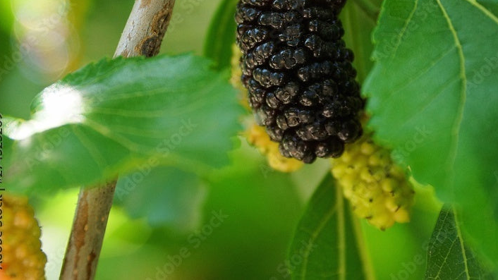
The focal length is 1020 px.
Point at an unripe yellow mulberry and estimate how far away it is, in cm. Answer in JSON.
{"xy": [374, 183], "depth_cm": 11.7}
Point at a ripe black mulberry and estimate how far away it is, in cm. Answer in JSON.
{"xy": [299, 43], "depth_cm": 11.0}
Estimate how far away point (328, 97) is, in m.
0.110
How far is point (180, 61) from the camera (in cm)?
10.1
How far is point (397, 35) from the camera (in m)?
0.102
